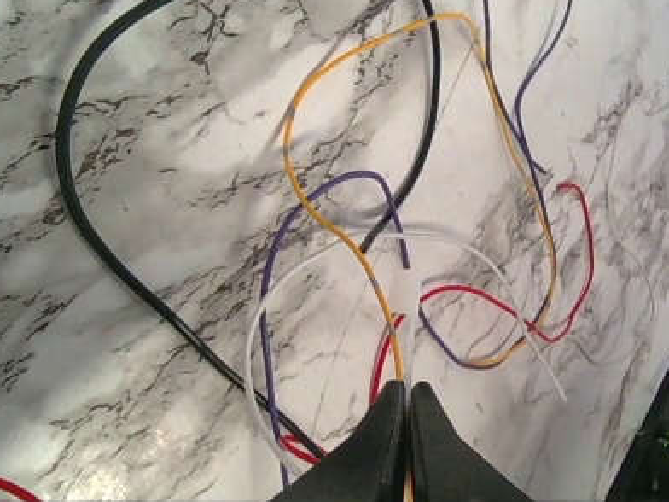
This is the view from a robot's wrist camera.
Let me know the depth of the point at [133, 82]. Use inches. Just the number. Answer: 6.4
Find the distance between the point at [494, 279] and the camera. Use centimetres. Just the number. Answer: 28.3
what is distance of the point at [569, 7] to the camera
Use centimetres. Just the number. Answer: 31.6
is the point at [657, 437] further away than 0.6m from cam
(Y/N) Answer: N
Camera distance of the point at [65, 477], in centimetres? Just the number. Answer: 15.0
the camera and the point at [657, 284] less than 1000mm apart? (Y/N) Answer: Y
